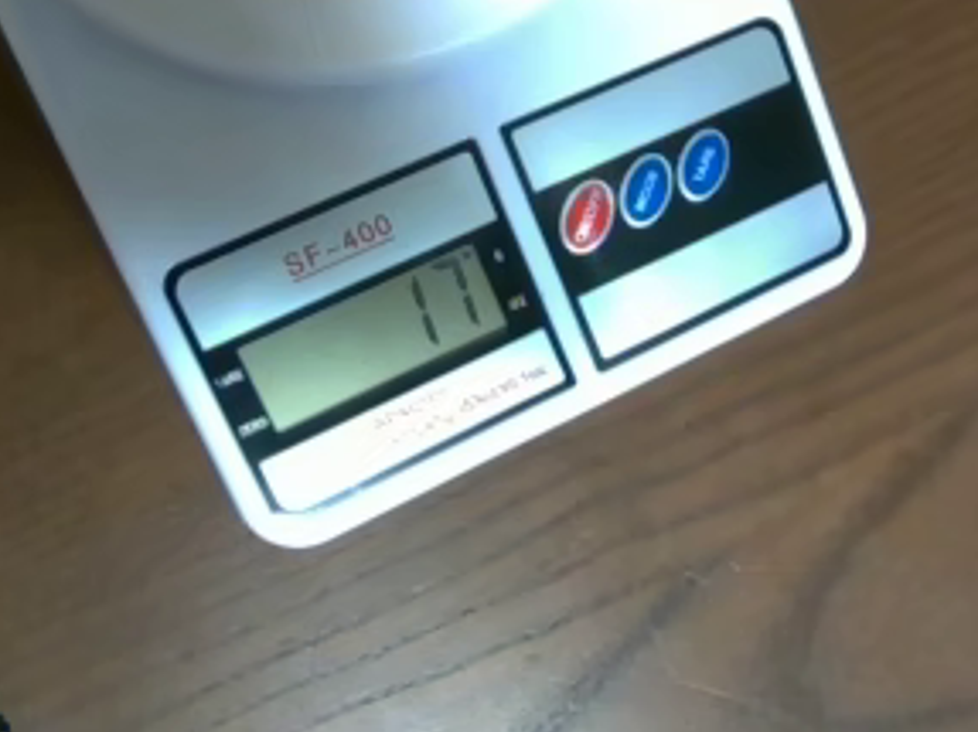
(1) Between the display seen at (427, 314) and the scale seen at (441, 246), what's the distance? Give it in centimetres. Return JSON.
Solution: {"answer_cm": 1.4}
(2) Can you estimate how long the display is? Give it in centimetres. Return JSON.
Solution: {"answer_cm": 5.1}
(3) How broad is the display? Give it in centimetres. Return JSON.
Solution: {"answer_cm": 1.8}
